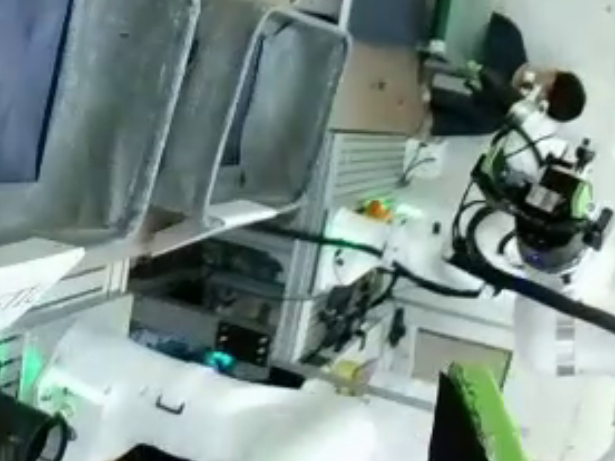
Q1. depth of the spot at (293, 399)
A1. The camera sees the spot at (293, 399) at a depth of 0.909 metres.

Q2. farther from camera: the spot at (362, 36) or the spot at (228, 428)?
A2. Between the spot at (362, 36) and the spot at (228, 428), the object deeper in the scene is the spot at (362, 36).

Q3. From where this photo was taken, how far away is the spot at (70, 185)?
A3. The distance from the camera to the spot at (70, 185) is 0.633 metres.

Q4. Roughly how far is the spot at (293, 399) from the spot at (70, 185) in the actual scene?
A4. Taking depth into account, the spot at (293, 399) and the spot at (70, 185) are 0.399 metres apart.

